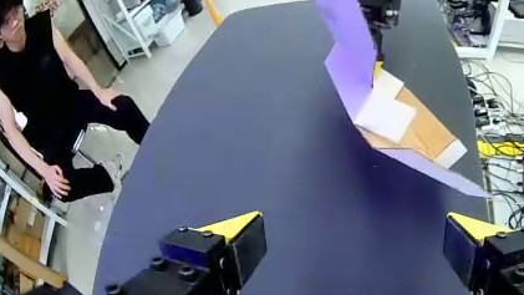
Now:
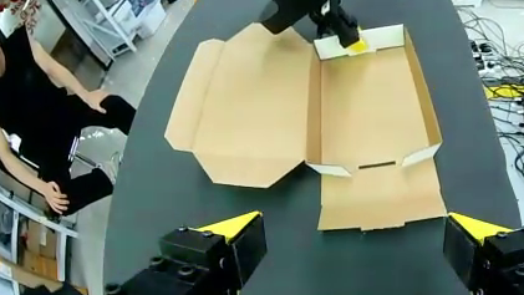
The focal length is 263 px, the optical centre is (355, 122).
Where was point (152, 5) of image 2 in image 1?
[173, 15]
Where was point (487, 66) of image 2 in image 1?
[492, 122]
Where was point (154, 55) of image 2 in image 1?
[171, 65]
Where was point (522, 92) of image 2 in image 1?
[523, 151]
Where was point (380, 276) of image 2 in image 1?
out of view
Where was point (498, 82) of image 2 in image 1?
[501, 139]
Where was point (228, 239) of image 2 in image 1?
on the gripper
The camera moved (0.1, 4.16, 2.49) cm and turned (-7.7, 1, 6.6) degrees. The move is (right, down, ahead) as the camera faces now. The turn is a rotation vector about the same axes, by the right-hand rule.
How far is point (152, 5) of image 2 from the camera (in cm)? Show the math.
In image 1: (173, 15)
Lens distortion: too large to triangulate
Depth ≈ 212.8 cm
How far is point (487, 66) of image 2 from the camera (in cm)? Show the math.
In image 1: (492, 122)
Lens distortion: too large to triangulate
Depth ≈ 123.4 cm
